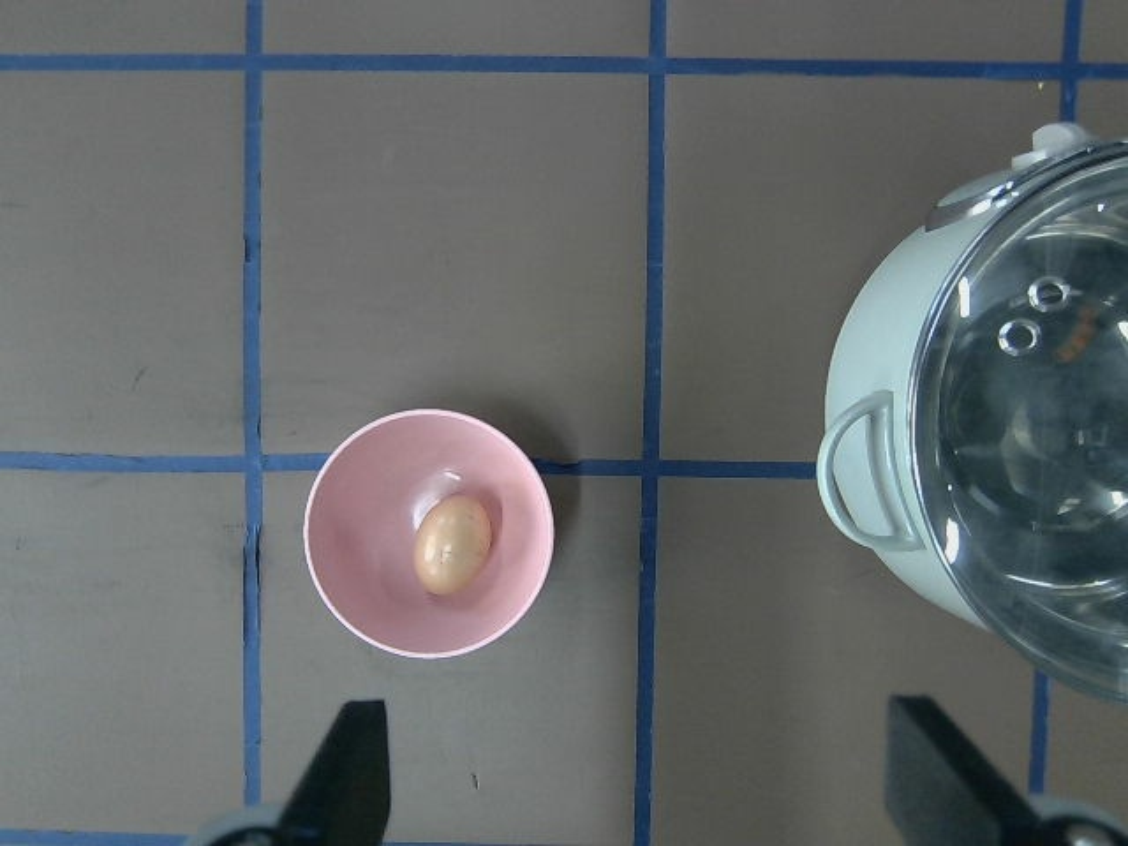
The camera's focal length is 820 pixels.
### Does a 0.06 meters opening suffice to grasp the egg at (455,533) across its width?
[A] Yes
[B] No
[A] Yes

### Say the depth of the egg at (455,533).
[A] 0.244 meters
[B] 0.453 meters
[B] 0.453 meters

